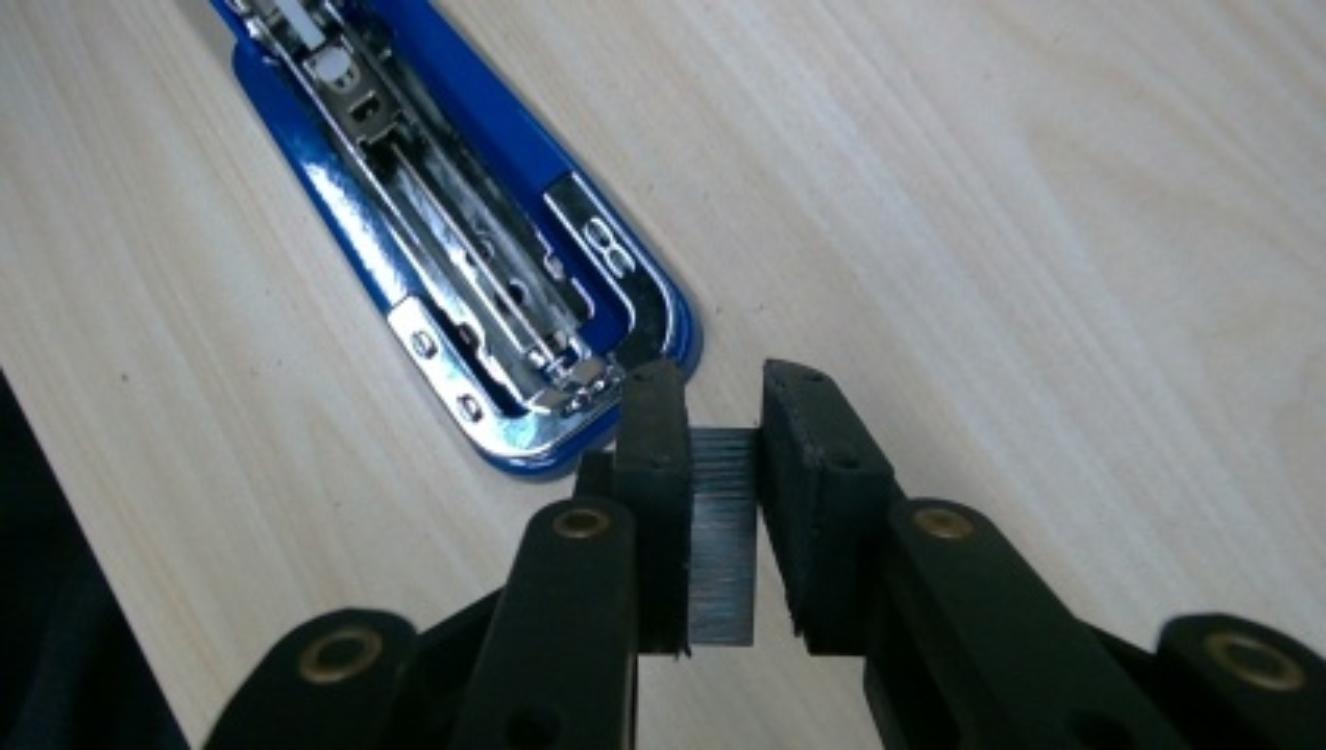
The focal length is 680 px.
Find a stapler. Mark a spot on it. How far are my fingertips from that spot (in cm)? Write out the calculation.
Where the fingertips would meet: at (715, 414), depth ≈ 11.2 cm
Stapler: at (526, 298), depth ≈ 15.2 cm
Ahead = object depth - fingertip depth = 15.2 - 11.2 = 4.0 cm
Right of the fingertips ≈ -3.9 cm
Down from the fingertips ≈ -2.4 cm
Total distance = √(ahead² + right² + down²) = √(4.0² + (-3.9)² + (-2.4)²) = 6.1 cm
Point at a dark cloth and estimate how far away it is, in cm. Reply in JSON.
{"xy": [79, 695], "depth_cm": 19.8}
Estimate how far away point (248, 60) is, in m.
0.165
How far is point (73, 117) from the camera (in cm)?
18.0
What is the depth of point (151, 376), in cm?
17.0
